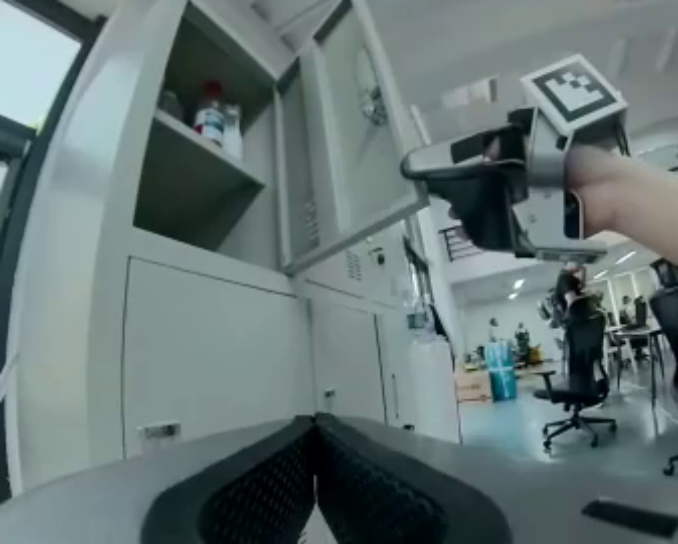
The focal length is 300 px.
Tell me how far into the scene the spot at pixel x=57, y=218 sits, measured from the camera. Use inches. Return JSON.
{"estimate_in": 12.7}

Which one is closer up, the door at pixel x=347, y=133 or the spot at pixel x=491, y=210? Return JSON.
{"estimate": "spot at pixel x=491, y=210"}

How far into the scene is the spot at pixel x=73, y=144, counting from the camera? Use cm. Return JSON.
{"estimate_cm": 38.0}

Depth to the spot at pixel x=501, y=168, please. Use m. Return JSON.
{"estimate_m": 0.236}

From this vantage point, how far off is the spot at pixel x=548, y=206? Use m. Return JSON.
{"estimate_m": 0.218}

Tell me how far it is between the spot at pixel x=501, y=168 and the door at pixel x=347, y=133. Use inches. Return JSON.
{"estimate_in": 9.1}

